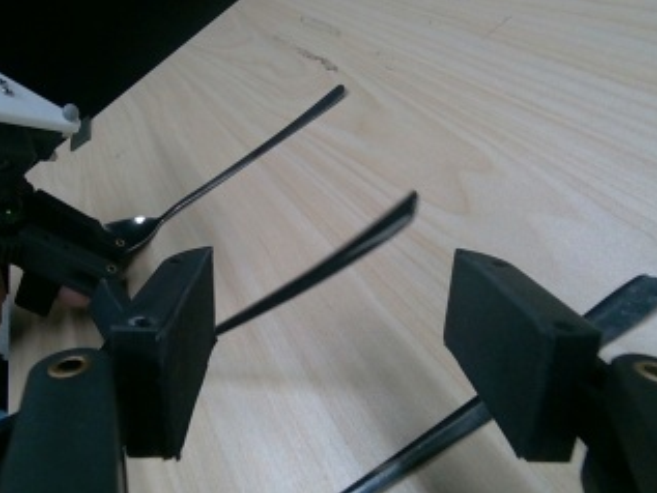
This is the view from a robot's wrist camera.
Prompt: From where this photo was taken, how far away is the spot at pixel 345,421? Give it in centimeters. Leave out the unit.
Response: 15.4

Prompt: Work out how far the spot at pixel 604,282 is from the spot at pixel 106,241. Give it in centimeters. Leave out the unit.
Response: 21.8

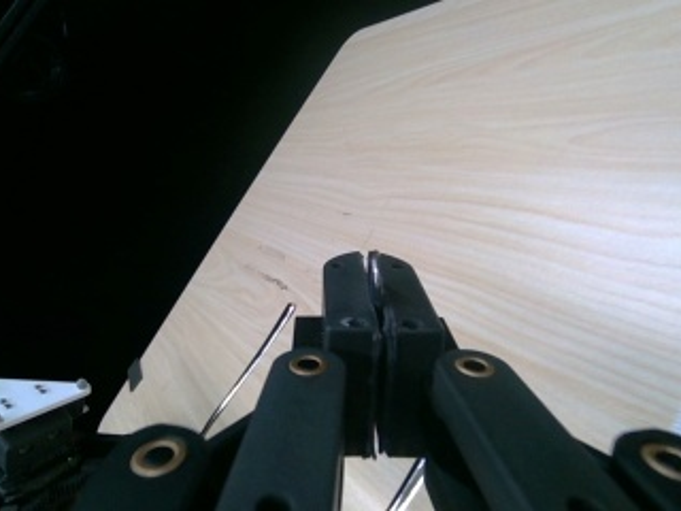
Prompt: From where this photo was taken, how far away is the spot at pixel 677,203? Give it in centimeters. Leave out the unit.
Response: 21.6

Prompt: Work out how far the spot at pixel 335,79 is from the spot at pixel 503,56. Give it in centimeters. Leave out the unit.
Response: 25.6

